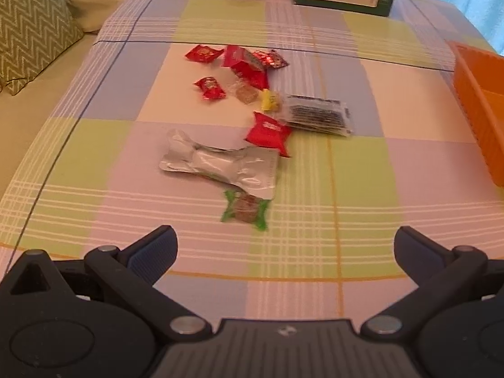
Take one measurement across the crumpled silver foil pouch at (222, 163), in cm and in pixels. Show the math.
True size ≈ 11.1 cm
Endpoints: (166, 151), (275, 176)
Apparent size = √((275 - 166)² + (176 - 151)²) = 112 px
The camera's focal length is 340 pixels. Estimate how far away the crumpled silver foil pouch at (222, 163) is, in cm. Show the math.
Depth = focal length × true size / apparent size = 340 × 11.1 / 112 = 33.7 cm
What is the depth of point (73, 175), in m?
0.30
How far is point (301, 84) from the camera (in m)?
0.45
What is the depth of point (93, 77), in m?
0.41
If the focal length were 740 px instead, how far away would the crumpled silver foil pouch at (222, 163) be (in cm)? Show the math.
Depth = focal length × true size / apparent size = 740 × 11.1 / 112 = 73.3 cm
